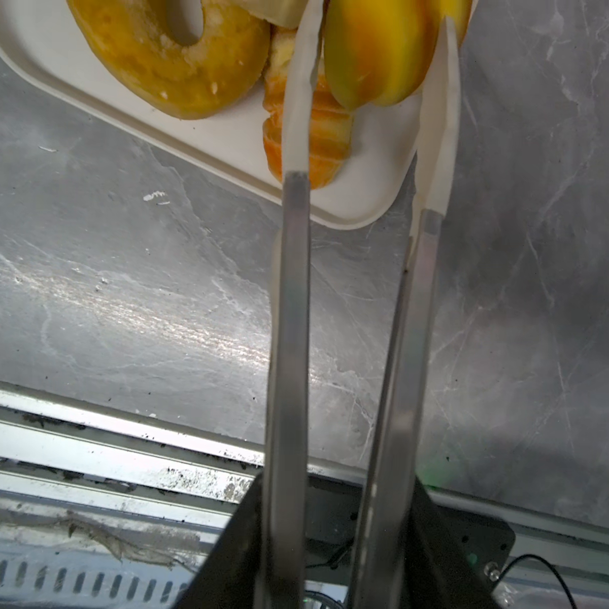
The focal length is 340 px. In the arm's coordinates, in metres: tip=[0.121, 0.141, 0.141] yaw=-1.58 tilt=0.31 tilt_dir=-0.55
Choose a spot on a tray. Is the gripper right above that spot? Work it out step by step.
Tray: pixel (32, 32)
Spot straight below the gripper: (295, 332)
Error right in the picture: about -0.125 m
Error up in the picture: about 0.153 m
Picture right, in the arm's axes = (cos(yaw), sin(yaw)) = (cos(-1.58), sin(-1.58)) = (-0.009, -1.000)
Picture up, in the arm's axes = (-sin(yaw), cos(yaw)) = (1.000, -0.009)
Move = error right * picture right + error up * picture up = -0.125 * (-0.009, -1.000) + 0.153 * (1.000, -0.009) = (0.154, 0.124) m
New position = tip + move = (0.121, 0.141) + (0.154, 0.124) = (0.275, 0.265) m
Distance to move = sqrt(0.154^2 + 0.124^2) = 0.198 m
Lined up (within 0.02 m)? 0.198 >= 0.02, so no
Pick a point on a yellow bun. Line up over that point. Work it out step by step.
Yellow bun: pixel (195, 79)
Spot straight below the gripper: (295, 332)
Error right in the picture: about -0.045 m
Error up in the picture: about 0.127 m
Picture right, in the arm's axes = (cos(yaw), sin(yaw)) = (cos(-1.58), sin(-1.58)) = (-0.009, -1.000)
Picture up, in the arm's axes = (-sin(yaw), cos(yaw)) = (1.000, -0.009)
Move = error right * picture right + error up * picture up = -0.045 * (-0.009, -1.000) + 0.127 * (1.000, -0.009) = (0.127, 0.044) m
New position = tip + move = (0.121, 0.141) + (0.127, 0.044) = (0.248, 0.185) m
Distance to move = sqrt(0.127^2 + 0.044^2) = 0.134 m
Lined up before the move (within 0.02 m)? 0.134 >= 0.02, so no
